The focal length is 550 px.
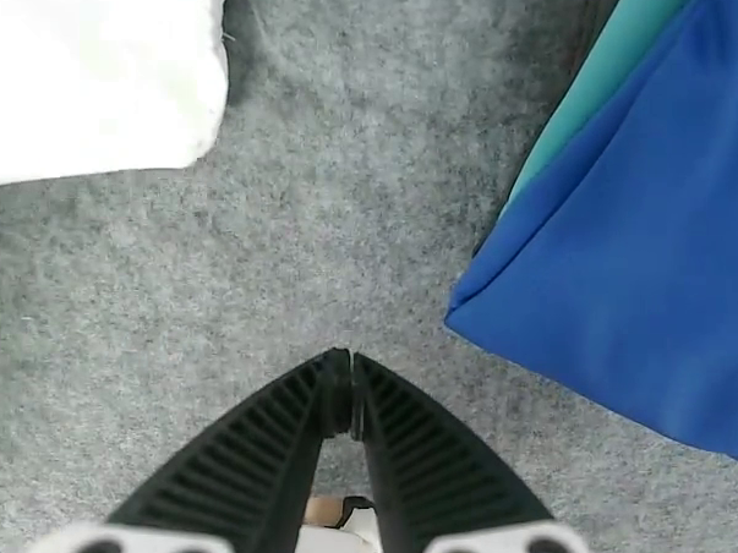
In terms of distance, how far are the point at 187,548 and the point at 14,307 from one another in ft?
0.675

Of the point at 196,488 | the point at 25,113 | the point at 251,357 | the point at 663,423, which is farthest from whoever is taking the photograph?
the point at 251,357

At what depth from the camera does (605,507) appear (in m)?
0.267

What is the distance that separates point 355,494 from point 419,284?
11.6 cm

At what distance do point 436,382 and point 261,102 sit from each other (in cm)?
13.5

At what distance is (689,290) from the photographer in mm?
150

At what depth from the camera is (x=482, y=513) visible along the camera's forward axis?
0.083 m

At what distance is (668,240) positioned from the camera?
0.145 meters

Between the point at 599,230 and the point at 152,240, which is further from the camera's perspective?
the point at 152,240

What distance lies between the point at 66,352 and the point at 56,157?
0.286 ft

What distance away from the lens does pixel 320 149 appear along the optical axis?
200 mm

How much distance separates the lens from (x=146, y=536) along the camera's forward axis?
7.4 centimetres

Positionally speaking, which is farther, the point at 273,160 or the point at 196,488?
the point at 273,160

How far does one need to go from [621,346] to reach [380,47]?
123 mm

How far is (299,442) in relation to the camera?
4.03 inches

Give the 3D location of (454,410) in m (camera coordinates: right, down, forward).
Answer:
(0.039, 0.060, 0.248)

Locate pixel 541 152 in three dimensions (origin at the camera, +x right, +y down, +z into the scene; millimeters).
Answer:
(50, -36, 159)

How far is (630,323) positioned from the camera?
0.520 ft

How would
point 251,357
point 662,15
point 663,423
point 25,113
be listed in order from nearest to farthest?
point 662,15 → point 663,423 → point 25,113 → point 251,357

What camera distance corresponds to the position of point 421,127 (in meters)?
0.195

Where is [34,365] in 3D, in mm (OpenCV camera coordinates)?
(-146, 39, 247)

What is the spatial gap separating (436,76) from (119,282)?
0.486 ft

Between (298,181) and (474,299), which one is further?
(298,181)
